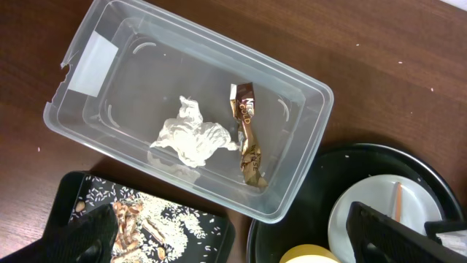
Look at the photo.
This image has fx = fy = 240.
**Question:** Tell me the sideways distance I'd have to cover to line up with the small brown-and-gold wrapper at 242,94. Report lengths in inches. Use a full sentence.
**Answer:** Measured sideways from the fingers, the position of the small brown-and-gold wrapper at 242,94 is 0.5 in to the right.

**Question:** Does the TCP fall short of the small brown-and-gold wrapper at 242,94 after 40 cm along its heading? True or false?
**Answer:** False

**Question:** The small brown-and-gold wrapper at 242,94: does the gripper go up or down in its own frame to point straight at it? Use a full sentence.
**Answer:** To aim directly at the small brown-and-gold wrapper at 242,94, the end effector must shift, in its own frame, down.

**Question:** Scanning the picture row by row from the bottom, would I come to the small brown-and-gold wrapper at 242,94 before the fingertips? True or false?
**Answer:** False.

